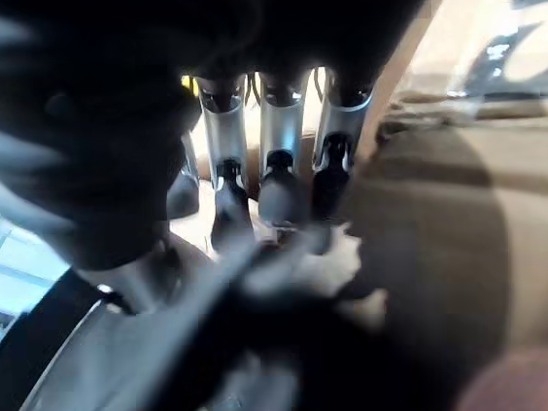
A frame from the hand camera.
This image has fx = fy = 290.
Camera-to-point at column 233, row 70 range in centimetres?
It's about 7.0 cm away.
Need to know the nearer one: the point at column 469, row 369 or the point at column 247, row 368.
The point at column 247, row 368, I think.
Not the pixel distance, the real one: how far is the point at column 530, row 329 from the point at column 530, row 263 in centimetres?
That's roughly 4.1 cm.
I want to know how far the point at column 477, row 313 is from the camera. Report lengths in centimetres.
16.7 cm from the camera.
What's the distance from my viewpoint to the point at column 530, row 263 in centimetres?
About 17.5 cm.
Can you see whether the point at column 332, row 148 or the point at column 530, row 329 is farther from the camera?
Looks like the point at column 530, row 329.
Any idea how far the point at column 469, row 369 is from the point at column 247, row 368 in centimetres?
Roughly 11.4 cm.
